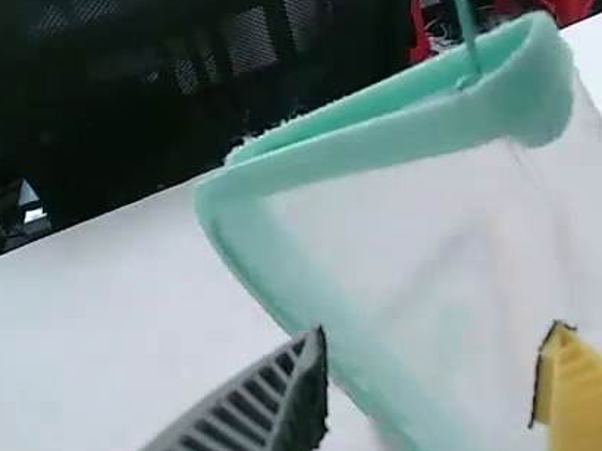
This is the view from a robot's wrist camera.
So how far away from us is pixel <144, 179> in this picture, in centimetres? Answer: Approximately 75.2 centimetres
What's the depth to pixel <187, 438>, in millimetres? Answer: Approximately 97 millimetres
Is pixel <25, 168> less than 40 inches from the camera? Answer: Yes
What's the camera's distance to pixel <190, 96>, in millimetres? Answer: Approximately 703 millimetres
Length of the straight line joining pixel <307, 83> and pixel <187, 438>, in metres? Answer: Approximately 0.677 metres
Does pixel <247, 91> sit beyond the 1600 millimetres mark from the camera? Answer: No
